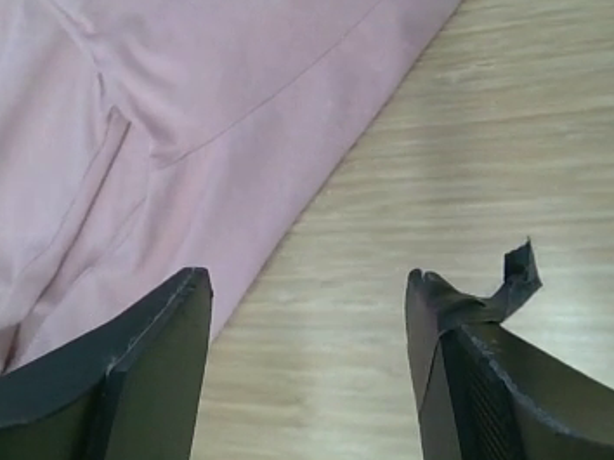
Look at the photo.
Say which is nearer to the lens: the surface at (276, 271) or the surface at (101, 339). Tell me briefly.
Pretty sure it's the surface at (101, 339).
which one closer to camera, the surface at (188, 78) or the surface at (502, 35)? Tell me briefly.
The nearer one is the surface at (502, 35).
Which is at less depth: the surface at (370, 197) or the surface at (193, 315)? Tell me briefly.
The surface at (193, 315) is nearer the lens.
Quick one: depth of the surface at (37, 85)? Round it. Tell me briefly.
Depth: 0.39 meters.
